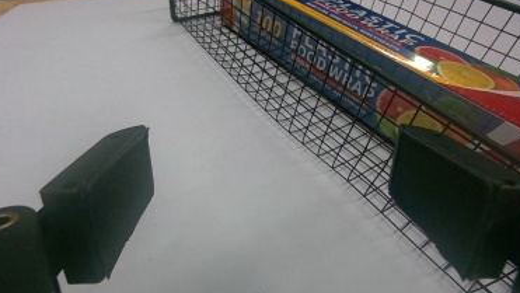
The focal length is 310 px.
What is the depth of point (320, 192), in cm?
18.3
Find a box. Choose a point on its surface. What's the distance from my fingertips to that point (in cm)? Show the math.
Where the fingertips would meet: pixel (265, 137), depth ≈ 10.8 cm
Box: pixel (488, 100), depth ≈ 16.1 cm
Forward = object depth − fingertip depth = 16.1 − 10.8 = 5.3 cm
Right of the fingertips ≈ 12.1 cm
Down from the fingertips ≈ -2.2 cm
Total distance = √(forward² + right² + down²) = √(5.3² + 12.1² + (-2.2)²) = 13.4 cm
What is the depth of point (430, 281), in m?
0.149
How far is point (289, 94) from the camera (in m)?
0.250
